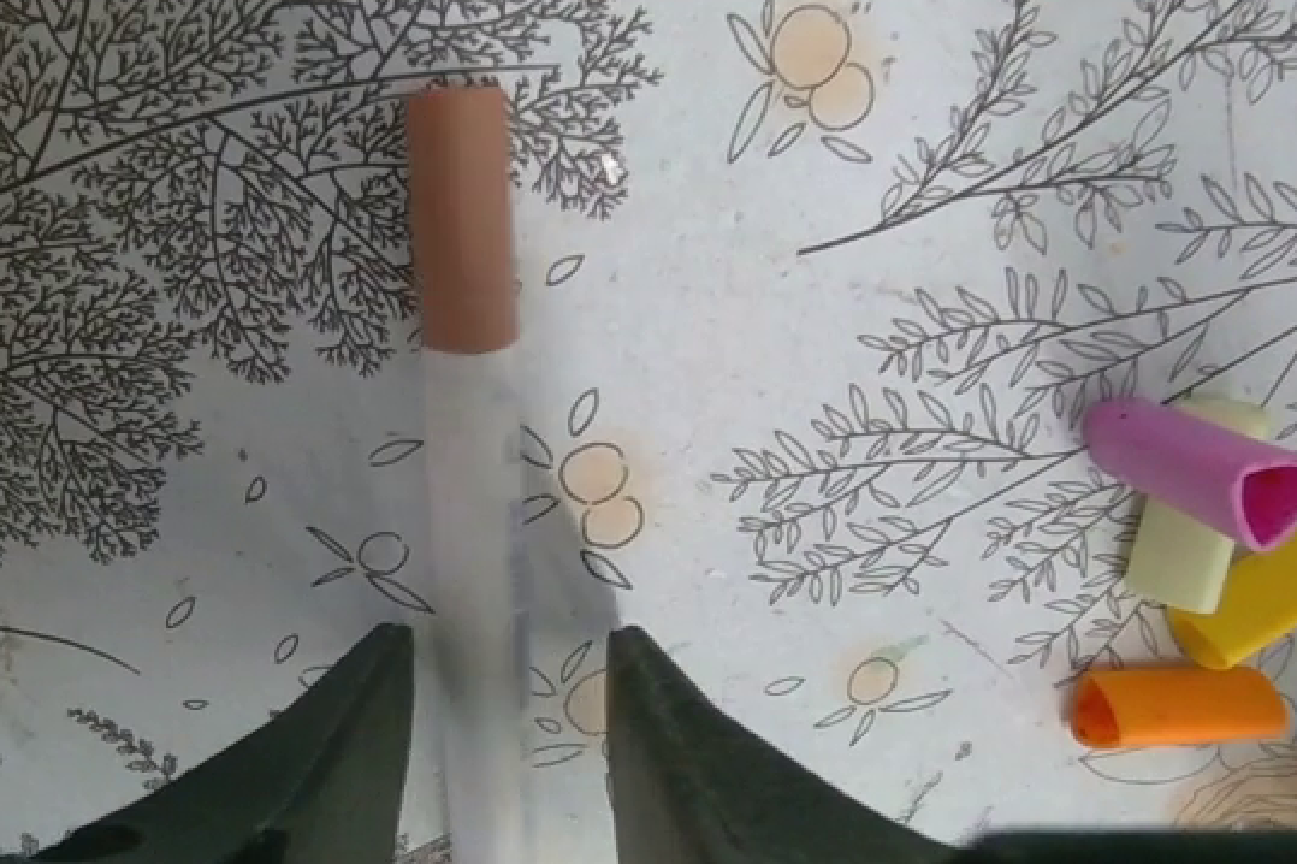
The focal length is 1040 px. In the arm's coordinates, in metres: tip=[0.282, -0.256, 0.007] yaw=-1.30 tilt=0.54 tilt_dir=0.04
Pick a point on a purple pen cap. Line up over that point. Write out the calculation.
Purple pen cap: pixel (1245, 484)
Going straight down, the gripper lands at: (504, 642)
Offset right in the image ≈ 0.092 m
Offset up in the image ≈ 0.028 m
Image right, in the arm's axes = (cos(yaw), sin(yaw)) = (cos(-1.30), sin(-1.30)) = (0.267, -0.964)
Image up, in the arm's axes = (-sin(yaw), cos(yaw)) = (0.964, 0.267)
Move = offset right × image right + offset up × image up = 0.092 × (0.267, -0.964) + 0.028 × (0.964, 0.267) = (0.052, -0.081) m
New position = tip + move = (0.282, -0.256) + (0.052, -0.081) = (0.334, -0.337) m
Length of the move = √(0.052² + (-0.081)²) = 0.096 m
Lined up already (within 0.02 m)? 0.096 ≥ 0.02, so no
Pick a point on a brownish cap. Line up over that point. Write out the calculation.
Brownish cap: pixel (458, 152)
Going straight down, the gripper lands at: (504, 642)
Offset right in the image ≈ -0.006 m
Offset up in the image ≈ 0.067 m
Image right, in the arm's axes = (cos(yaw), sin(yaw)) = (cos(-1.30), sin(-1.30)) = (0.267, -0.964)
Image up, in the arm's axes = (-sin(yaw), cos(yaw)) = (0.964, 0.267)
Move = offset right × image right + offset up × image up = -0.006 × (0.267, -0.964) + 0.067 × (0.964, 0.267) = (0.063, 0.024) m
New position = tip + move = (0.282, -0.256) + (0.063, 0.024) = (0.345, -0.232) m
Length of the move = √(0.063² + 0.024²) = 0.067 m
Lined up already (within 0.02 m)? 0.067 ≥ 0.02, so no
